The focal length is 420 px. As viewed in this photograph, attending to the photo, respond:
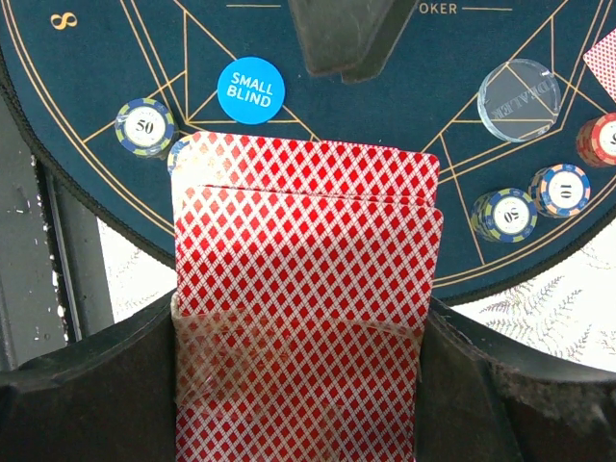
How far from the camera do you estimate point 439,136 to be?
0.328 meters

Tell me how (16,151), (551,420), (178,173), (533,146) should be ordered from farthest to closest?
(533,146)
(16,151)
(178,173)
(551,420)

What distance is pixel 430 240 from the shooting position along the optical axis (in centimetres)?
10.4

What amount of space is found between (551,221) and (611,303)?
0.089 meters

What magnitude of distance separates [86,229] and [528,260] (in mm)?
349

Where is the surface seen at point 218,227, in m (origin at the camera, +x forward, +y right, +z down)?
(0.101, -0.022, -0.001)

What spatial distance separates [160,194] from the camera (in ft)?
1.014

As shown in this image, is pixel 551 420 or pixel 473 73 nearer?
pixel 551 420

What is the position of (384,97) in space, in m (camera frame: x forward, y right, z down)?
(0.324, 0.059, -0.103)

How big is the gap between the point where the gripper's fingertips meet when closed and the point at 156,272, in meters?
0.200

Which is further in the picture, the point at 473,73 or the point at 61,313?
the point at 473,73

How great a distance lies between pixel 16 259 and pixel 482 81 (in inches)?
15.07

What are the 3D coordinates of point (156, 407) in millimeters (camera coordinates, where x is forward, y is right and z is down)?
(94, -35, 41)

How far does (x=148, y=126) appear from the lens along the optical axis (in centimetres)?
28.9

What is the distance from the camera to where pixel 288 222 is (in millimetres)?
102

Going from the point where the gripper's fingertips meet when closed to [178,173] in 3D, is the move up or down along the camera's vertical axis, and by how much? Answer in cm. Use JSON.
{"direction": "up", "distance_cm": 3.4}

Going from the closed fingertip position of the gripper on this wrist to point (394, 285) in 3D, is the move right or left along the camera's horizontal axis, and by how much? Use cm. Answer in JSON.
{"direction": "right", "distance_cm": 2.6}

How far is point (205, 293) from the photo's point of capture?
103 mm

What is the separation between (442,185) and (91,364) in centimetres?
29.9

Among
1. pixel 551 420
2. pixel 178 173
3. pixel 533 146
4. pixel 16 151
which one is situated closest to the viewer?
pixel 551 420

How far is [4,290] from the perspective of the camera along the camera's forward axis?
304mm

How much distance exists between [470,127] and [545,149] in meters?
0.064

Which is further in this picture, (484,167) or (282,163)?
(484,167)

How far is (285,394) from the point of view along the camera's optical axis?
0.353ft

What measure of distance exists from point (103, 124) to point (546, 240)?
0.353 m

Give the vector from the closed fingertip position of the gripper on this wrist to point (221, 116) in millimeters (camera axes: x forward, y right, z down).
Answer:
(164, -61, -106)

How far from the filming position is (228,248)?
0.334 ft
